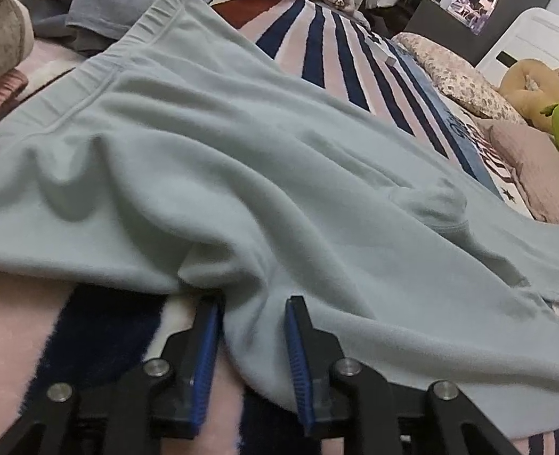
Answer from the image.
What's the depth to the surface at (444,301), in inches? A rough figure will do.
Its depth is about 7 in.
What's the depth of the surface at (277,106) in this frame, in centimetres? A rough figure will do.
That's 26 cm.
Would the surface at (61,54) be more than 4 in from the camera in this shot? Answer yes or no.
yes
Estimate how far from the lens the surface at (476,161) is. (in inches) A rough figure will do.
Close to 19 in.
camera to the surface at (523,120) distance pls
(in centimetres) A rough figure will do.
Somewhere near 80 cm.
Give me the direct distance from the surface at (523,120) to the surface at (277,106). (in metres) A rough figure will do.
My estimate is 1.00 m.
